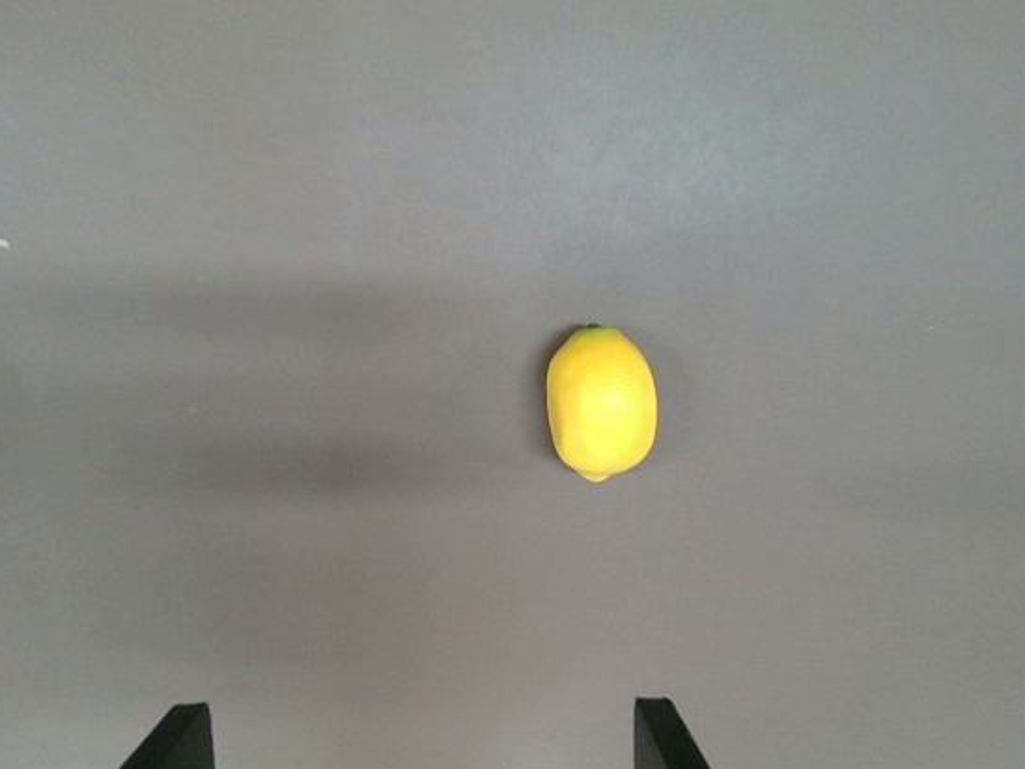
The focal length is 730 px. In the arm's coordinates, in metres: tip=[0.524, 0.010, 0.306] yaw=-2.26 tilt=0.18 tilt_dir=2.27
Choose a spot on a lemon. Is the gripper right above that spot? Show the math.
Lemon: at (602, 400)
Where the gripper would land: (464, 407)
Gap right in the picture ≈ 0.076 m
Gap up in the picture ≈ 0.020 m
Picture right, in the arm's axes = (cos(yaw), sin(yaw)) = (cos(-2.26), sin(-2.26)) = (-0.636, -0.772)
Picture up, in the arm's axes = (-sin(yaw), cos(yaw)) = (0.772, -0.636)
Move = gap right × picture right + gap up × picture up = 0.076 × (-0.636, -0.772) + 0.020 × (0.772, -0.636) = (-0.033, -0.071) m
Goal = tip + move = (0.524, 0.010) + (-0.033, -0.071) = (0.491, -0.061) m
Distance to move = √((-0.033)² + (-0.071)²) = 0.078 m
Lined up (within 0.02 m)? 0.078 ≥ 0.02, so no
